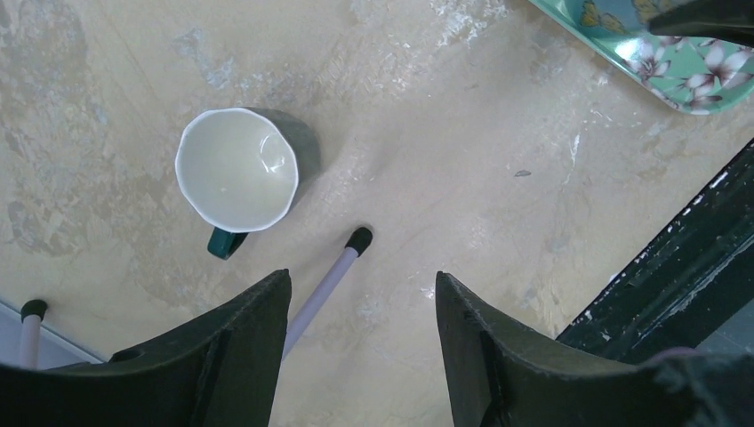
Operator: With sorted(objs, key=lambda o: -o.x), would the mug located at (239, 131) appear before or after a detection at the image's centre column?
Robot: after
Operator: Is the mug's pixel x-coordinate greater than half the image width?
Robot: no
